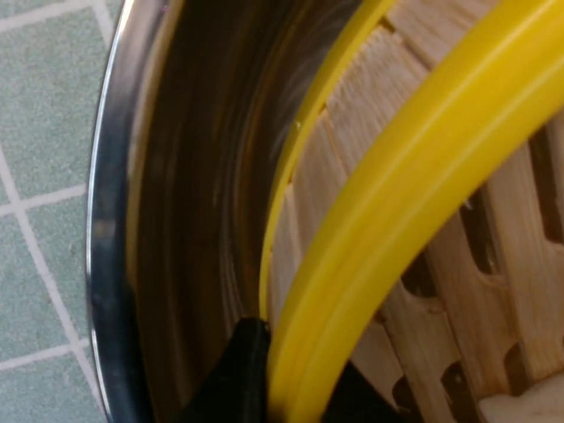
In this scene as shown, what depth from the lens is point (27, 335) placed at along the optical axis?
0.167 meters

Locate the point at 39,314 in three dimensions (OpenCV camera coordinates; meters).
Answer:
(-0.077, 0.033, 0.166)

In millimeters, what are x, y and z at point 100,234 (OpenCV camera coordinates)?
(-43, 5, 125)

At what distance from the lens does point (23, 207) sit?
0.159 metres

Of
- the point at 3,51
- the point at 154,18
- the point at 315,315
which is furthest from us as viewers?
the point at 3,51

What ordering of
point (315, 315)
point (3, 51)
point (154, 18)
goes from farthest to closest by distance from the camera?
point (3, 51), point (154, 18), point (315, 315)

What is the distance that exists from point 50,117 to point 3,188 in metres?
0.026

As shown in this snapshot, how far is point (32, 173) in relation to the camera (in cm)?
15.8

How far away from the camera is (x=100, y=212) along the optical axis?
0.124 meters

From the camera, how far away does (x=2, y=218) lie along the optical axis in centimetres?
15.8

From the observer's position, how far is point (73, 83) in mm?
157

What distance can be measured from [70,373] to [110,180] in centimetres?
8.4

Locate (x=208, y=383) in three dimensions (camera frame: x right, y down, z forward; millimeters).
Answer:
(-12, 28, 87)

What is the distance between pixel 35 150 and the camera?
15.8 cm

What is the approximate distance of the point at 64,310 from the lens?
0.550ft

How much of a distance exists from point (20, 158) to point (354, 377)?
121 millimetres

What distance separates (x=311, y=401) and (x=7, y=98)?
0.422ft

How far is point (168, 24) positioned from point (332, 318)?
8.1cm

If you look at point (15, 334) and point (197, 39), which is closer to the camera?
point (197, 39)

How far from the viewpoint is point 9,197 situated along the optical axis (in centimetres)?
15.8

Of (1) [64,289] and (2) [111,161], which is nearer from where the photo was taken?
(2) [111,161]

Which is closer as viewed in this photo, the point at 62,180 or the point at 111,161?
the point at 111,161

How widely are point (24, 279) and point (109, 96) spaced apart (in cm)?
7.6
